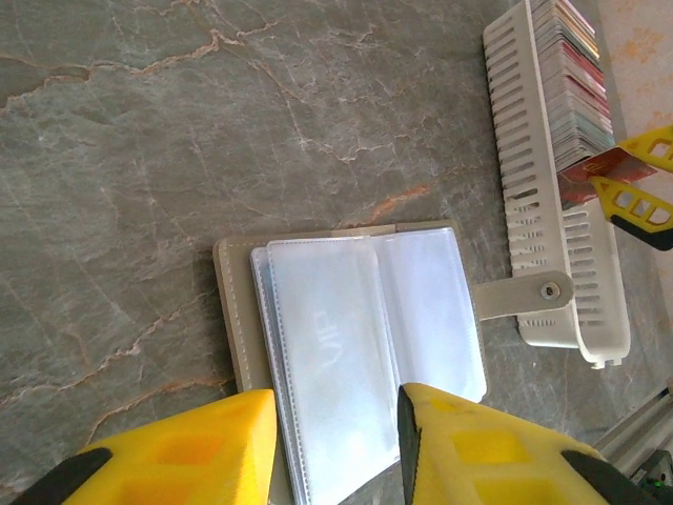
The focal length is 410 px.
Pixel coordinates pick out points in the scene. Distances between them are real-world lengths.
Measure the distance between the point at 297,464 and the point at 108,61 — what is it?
147mm

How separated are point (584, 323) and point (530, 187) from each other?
0.13 metres

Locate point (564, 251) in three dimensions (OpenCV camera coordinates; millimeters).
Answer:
(143, -1, 252)

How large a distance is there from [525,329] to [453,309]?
0.09 metres

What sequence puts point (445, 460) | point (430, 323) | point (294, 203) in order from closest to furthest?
point (445, 460)
point (294, 203)
point (430, 323)

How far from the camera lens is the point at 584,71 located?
296 millimetres

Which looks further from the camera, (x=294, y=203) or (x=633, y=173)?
(x=633, y=173)

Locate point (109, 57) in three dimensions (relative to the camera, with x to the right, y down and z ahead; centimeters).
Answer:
(-7.3, -6.4, 13.4)

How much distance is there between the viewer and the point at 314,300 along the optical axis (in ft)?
0.52

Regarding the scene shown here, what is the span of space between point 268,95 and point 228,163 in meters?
0.04

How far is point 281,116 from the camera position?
177 millimetres

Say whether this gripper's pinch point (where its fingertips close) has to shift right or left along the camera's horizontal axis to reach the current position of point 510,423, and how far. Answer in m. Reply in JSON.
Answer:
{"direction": "right", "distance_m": 0.029}

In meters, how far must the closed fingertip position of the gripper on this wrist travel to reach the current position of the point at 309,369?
0.06

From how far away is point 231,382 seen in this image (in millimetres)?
142

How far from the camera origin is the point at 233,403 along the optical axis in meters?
0.08

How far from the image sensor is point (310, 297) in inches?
6.16

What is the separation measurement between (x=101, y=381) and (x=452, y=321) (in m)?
0.16

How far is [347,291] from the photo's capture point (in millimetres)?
172

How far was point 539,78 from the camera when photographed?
27.8 centimetres

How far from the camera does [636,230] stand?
25.5 cm

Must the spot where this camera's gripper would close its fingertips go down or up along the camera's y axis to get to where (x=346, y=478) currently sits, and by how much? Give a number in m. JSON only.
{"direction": "down", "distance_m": 0.049}

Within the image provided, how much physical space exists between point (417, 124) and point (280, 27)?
9.8 centimetres

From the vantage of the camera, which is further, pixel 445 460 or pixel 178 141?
pixel 178 141

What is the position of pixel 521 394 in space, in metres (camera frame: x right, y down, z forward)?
(0.124, 0.091, 0.268)

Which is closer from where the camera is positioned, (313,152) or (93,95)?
(93,95)

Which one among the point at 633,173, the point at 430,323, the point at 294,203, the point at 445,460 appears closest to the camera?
the point at 445,460

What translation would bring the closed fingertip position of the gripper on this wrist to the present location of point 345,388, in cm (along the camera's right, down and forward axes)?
(0.4, 1.8, 6.7)
